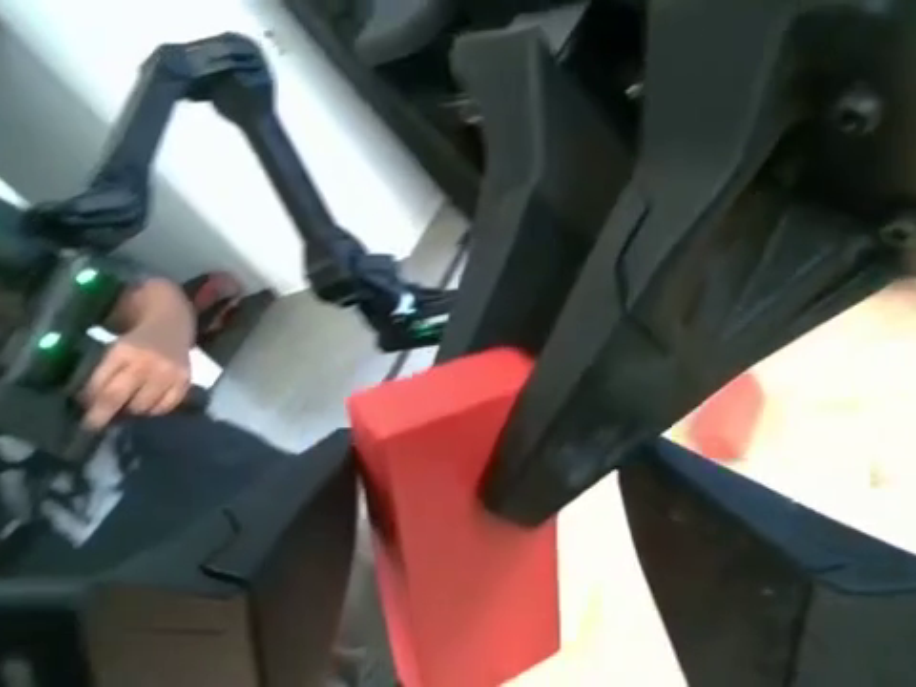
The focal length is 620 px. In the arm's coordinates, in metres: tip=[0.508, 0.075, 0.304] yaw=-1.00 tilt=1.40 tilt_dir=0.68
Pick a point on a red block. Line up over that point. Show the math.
Red block: at (468, 565)
Going straight down, the gripper lands at: (498, 450)
Error right in the picture ~ -0.013 m
Error up in the picture ~ -0.011 m
Picture right, in the arm's axes = (cos(yaw), sin(yaw)) = (cos(-1.00), sin(-1.00)) = (0.540, -0.841)
Picture up, in the arm's axes = (-sin(yaw), cos(yaw)) = (0.841, 0.540)
Move = error right * picture right + error up * picture up = -0.013 * (0.540, -0.841) + (-0.011) * (0.841, 0.540) = (-0.016, 0.005) m
New position = tip + move = (0.508, 0.075) + (-0.016, 0.005) = (0.492, 0.080) m
Distance to move = sqrt((-0.016)**2 + 0.005**2) = 0.017 m
Lined up to begin with (within 0.02 m)? 0.017 < 0.02, so yes
